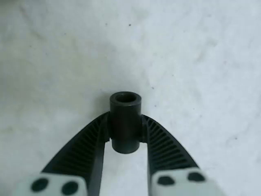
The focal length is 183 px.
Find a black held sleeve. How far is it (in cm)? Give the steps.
Location: (125, 122)
Endpoints: (125, 92), (125, 153)
Span in the image = 153 - 92 = 61 px
Actual span: about 4.0 cm
Distance from the camera = focal length * actual span / span in the image = 183 * 4.0 / 61 = 12.0 cm
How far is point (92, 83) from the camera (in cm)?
11.9
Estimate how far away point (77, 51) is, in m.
0.112
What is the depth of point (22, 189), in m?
0.070
